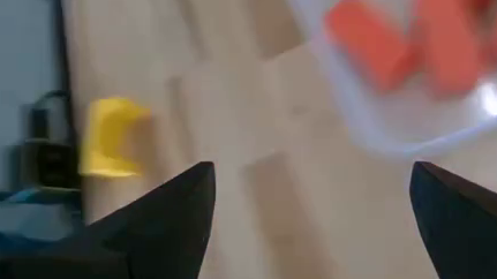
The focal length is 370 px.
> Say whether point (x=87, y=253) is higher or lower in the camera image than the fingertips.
lower
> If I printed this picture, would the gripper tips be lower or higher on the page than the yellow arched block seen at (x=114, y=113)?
lower
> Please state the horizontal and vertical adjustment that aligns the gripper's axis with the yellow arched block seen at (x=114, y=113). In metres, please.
left: 0.146 m; down: 0.049 m
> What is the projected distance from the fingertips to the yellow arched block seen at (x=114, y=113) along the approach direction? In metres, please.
0.190 m
